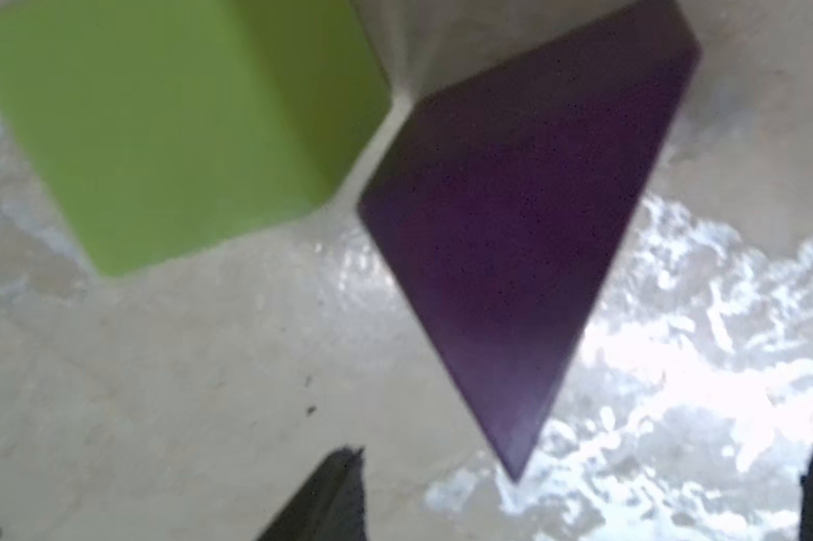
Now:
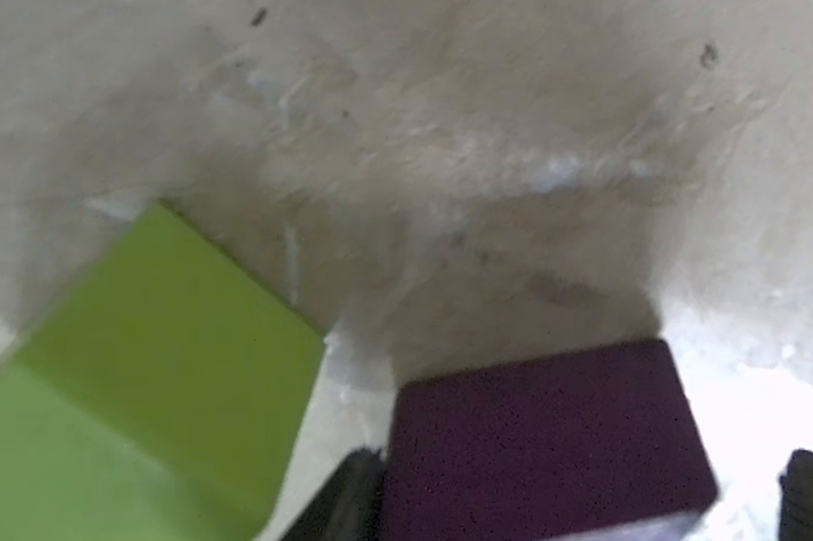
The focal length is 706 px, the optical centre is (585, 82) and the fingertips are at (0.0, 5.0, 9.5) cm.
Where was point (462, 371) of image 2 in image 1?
[525, 60]
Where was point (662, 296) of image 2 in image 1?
out of view
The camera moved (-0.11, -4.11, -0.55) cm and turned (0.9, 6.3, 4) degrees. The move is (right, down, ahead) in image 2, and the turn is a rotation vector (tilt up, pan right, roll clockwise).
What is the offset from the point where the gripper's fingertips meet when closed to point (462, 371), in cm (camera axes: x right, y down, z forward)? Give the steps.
In image 1: (525, 60)
Lens distortion: small
Corrected for the turn = (525, 60) rotated by (-0.9, -6.3, -4) degrees = (445, 78)
Parallax in y = 78 - 371 = -293 px
Pixels from centre = 78 - 82 = -4 px
Depth = (focal length × move down - pixels from centre × move ahead) / parallax = (706 × (-4.11) - (-4) × (-0.55)) / (-293) = (-2901.66 - 2.2) / (-293) = -2903.86 / (-293) = 9.9 cm
Right of the camera ≈ -1.7 cm
Down from the camera ≈ 3.8 cm
From the fingertips = (right, down, depth) - fingertips = (-1.7, 3.8, 9.9) - (0.0, 5.0, 9.5) = (-1.7, -1.2, 0.4) cm
Would the fingertips close on that exact spot? maybe
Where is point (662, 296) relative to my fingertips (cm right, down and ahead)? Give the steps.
In image 1: out of view, so can't triangulate
Estimated depth ≈ 10.6 cm
Right of the camera ≈ 1.2 cm
Down from the camera ≈ 3.0 cm
From the fingertips = (right, down, depth) - fingertips = (1.2, 3.0, 10.6) - (0.0, 5.0, 9.5) = (1.2, -2.0, 1.1) cm
Would the fingertips close on that exact spot? no
